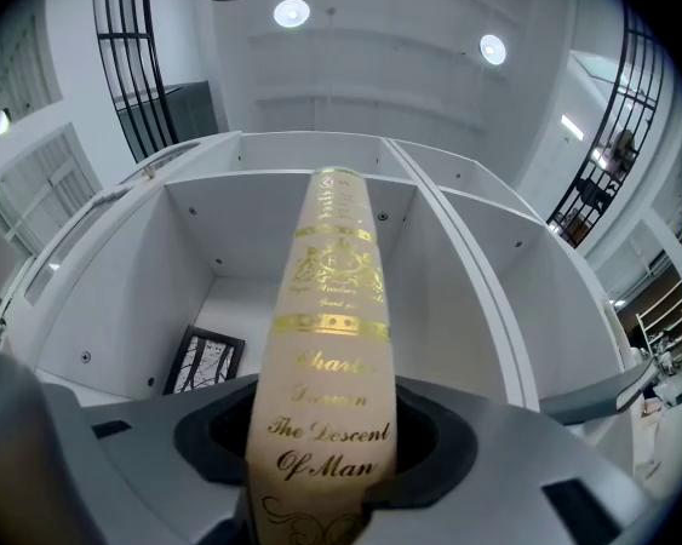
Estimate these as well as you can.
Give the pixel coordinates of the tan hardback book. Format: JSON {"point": [328, 339]}
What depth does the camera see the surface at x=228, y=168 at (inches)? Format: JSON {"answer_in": 15.6}
